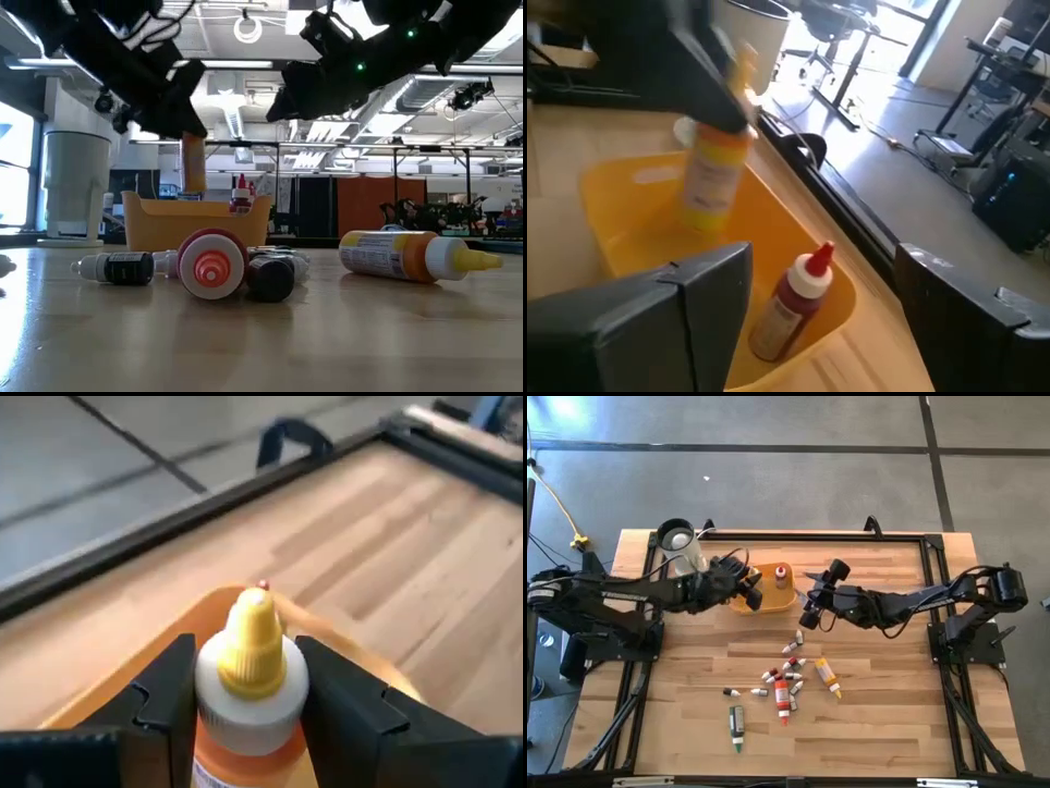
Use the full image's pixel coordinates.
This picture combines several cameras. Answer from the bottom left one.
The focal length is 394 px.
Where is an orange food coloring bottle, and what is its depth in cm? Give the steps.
Location: (247, 685)
Endpoints: (197, 695), (304, 697)
Size in the image = √((304 - 197)² + (697 - 695)²) = 107 px
Physical size ≈ 2.3 cm
Depth = focal length × physical size / size in the image = 394 × 2.3 / 107 = 8.5 cm
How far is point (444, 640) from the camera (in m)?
0.34
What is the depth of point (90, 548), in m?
0.36
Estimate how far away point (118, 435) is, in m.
2.29
